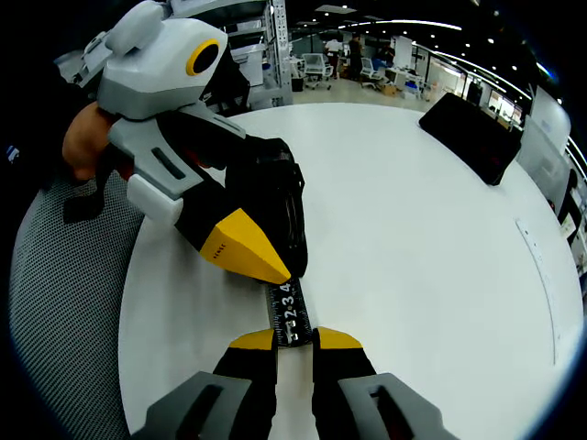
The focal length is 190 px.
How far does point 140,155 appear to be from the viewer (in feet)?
0.245

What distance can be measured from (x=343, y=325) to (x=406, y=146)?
1.024 ft

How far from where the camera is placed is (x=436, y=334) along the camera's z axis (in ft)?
0.366

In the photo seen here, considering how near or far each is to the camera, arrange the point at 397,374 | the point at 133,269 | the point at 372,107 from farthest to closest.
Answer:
the point at 372,107 → the point at 133,269 → the point at 397,374

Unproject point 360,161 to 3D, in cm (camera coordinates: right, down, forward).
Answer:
(9.1, -9.9, 24.9)

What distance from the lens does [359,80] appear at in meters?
3.249

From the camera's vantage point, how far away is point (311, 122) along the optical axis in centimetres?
35.1

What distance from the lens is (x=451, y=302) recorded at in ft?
0.406

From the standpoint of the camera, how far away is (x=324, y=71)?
301.2 centimetres

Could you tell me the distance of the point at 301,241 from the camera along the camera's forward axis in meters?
0.127

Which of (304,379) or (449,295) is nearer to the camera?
(304,379)

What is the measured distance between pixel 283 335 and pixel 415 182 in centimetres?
23.7

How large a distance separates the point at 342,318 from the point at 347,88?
4216mm

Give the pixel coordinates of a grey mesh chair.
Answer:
(55, 313)

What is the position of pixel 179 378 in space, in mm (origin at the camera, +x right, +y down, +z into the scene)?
(-96, 120, 104)

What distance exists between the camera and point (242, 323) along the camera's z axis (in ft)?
0.443

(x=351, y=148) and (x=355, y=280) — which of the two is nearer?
(x=355, y=280)

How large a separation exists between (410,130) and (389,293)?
368 millimetres
